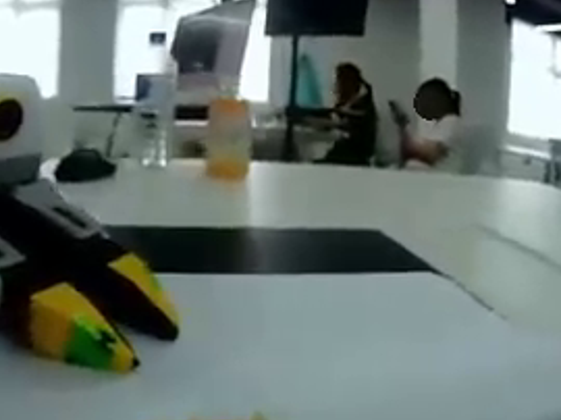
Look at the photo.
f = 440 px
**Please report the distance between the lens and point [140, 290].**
Somewhere near 196 mm.

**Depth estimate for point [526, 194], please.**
Close to 829 mm.

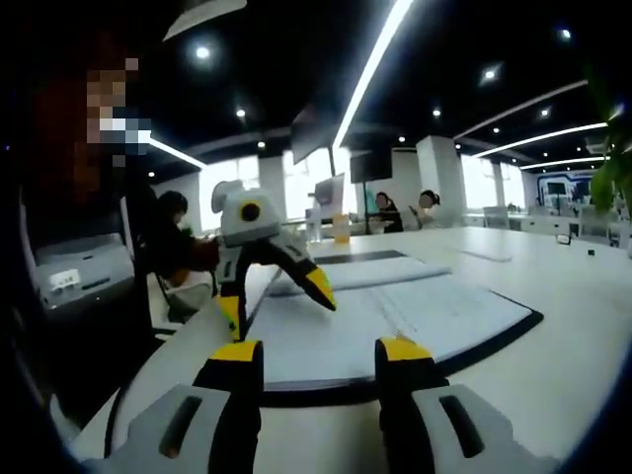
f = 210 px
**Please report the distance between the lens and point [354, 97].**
Somewhere near 2377 mm.

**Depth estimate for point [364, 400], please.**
Close to 100 mm.

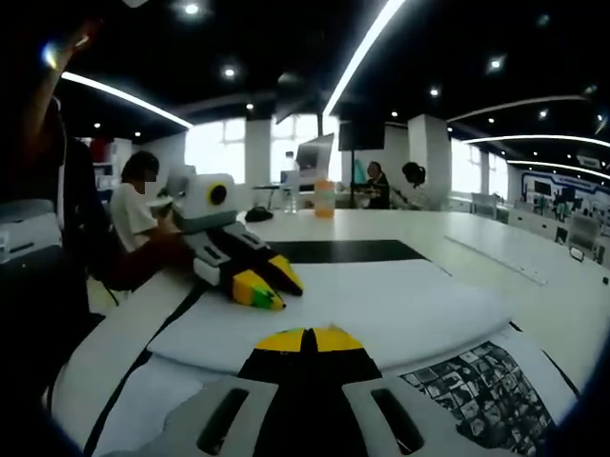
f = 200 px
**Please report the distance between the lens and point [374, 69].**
Somewhere near 2343 mm.

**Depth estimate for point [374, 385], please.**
Close to 49 mm.

